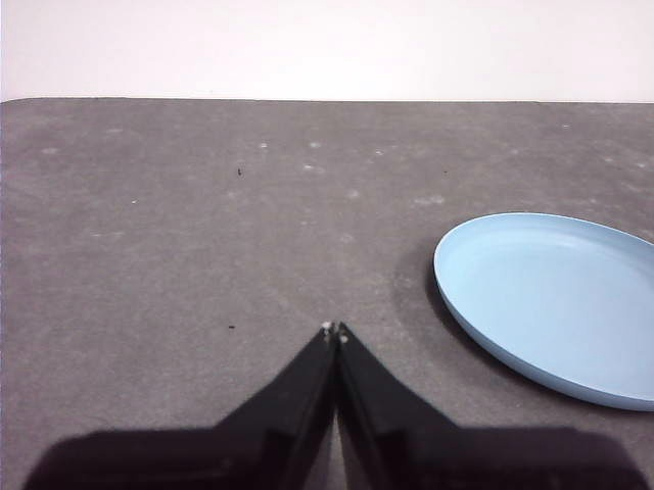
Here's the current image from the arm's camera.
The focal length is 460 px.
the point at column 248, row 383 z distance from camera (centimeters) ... 26.1
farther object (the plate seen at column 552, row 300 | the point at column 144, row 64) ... point at column 144, row 64
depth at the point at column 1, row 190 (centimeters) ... 44.1
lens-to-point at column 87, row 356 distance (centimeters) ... 27.1
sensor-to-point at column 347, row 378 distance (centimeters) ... 9.8
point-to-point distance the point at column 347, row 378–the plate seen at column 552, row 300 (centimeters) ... 28.1
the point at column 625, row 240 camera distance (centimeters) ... 37.7
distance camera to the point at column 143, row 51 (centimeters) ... 68.7
